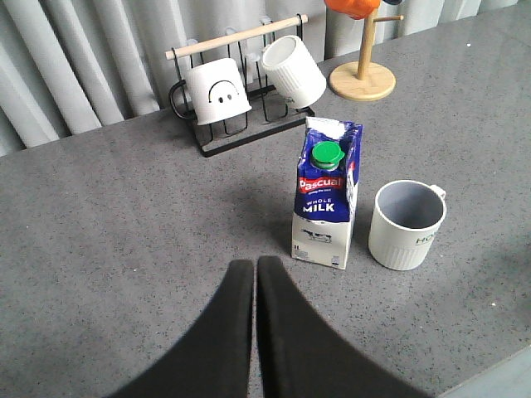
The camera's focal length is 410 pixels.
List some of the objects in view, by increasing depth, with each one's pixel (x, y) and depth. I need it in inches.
- milk carton: [323, 221], 19.0 in
- white mug: [407, 215], 22.1 in
- white mug: [216, 88], 24.5 in
- white mug: [287, 61], 25.1 in
- black dish rack: [270, 114], 31.0 in
- wooden mug stand: [363, 80], 32.9 in

